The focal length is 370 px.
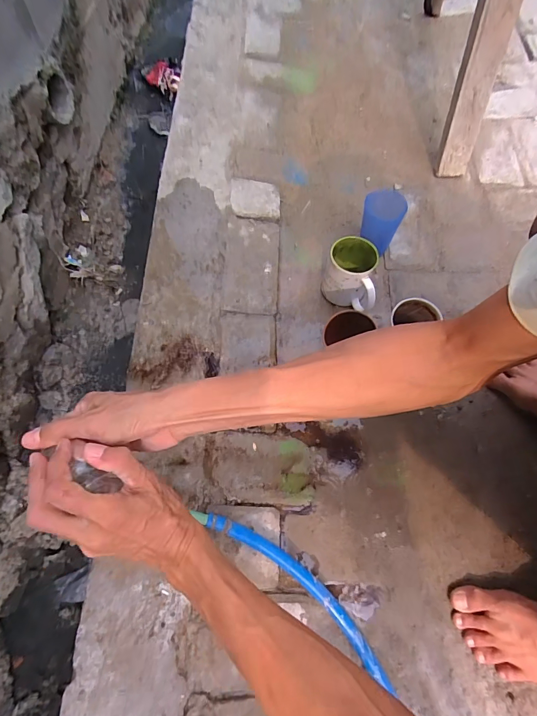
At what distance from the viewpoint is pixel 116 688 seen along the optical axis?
42.7 centimetres

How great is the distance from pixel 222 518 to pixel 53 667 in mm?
603

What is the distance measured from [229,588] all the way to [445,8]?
1481mm

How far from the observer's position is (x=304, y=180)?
2.666ft

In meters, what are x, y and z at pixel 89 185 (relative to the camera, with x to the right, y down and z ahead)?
(-0.571, -0.549, 1.169)

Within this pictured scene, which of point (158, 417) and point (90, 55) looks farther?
point (90, 55)

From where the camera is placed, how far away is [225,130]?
84.0cm

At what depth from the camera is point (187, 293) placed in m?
0.656

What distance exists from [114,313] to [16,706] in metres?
0.876

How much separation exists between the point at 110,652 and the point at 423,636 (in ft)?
1.347

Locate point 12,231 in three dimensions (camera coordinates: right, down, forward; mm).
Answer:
(-530, -261, 759)

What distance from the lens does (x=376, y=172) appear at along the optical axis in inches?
32.08

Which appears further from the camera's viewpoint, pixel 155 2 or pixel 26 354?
pixel 155 2

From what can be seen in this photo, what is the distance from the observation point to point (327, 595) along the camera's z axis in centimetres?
50.6

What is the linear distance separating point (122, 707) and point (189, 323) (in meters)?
0.513

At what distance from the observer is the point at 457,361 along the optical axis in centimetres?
33.8

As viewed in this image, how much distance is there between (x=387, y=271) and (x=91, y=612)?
0.712 m

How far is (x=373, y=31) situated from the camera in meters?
0.992

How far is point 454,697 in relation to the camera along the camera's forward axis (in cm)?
48.2

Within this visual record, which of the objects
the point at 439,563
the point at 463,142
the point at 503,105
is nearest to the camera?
the point at 439,563

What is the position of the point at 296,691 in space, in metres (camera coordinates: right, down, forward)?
(0.021, 0.246, 0.270)

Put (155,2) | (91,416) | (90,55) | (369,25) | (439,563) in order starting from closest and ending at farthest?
1. (91,416)
2. (439,563)
3. (369,25)
4. (90,55)
5. (155,2)
